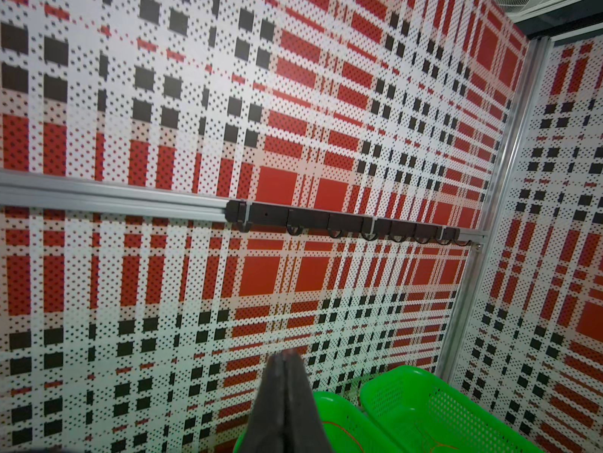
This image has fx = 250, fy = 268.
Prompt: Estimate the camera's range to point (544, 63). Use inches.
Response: 27.3

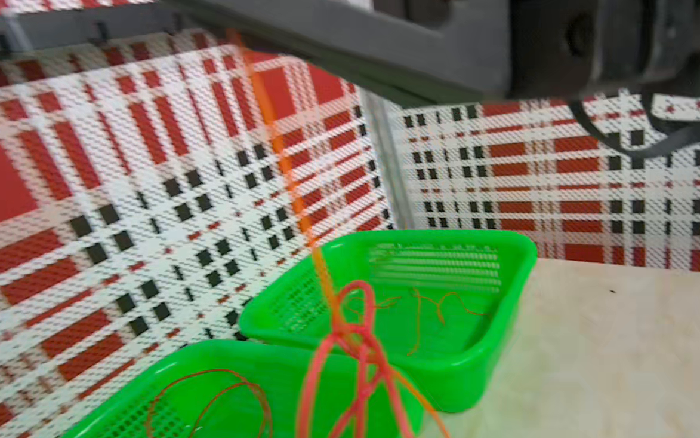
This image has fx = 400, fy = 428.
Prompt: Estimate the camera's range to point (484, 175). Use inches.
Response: 28.5

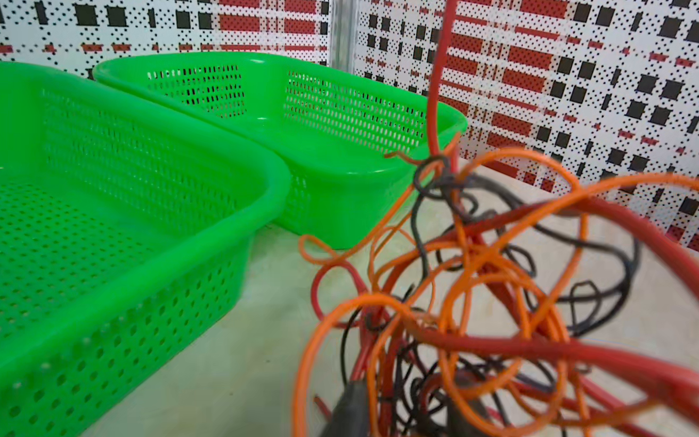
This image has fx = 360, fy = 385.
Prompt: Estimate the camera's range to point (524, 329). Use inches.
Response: 3.6

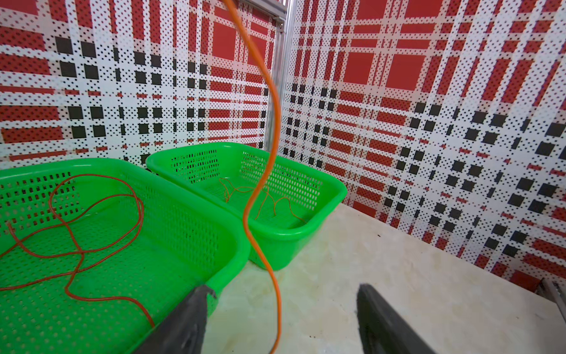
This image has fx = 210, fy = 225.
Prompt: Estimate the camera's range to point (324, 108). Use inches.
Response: 25.7

